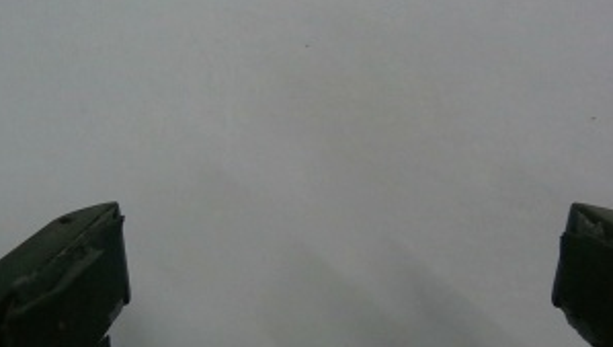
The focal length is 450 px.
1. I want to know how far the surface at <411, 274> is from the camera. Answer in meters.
0.14
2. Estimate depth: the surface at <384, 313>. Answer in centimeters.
14
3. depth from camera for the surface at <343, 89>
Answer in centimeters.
16
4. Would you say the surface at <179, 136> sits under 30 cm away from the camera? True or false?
True.
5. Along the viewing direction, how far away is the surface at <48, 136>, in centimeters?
16
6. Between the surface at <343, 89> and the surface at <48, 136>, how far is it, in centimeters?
11
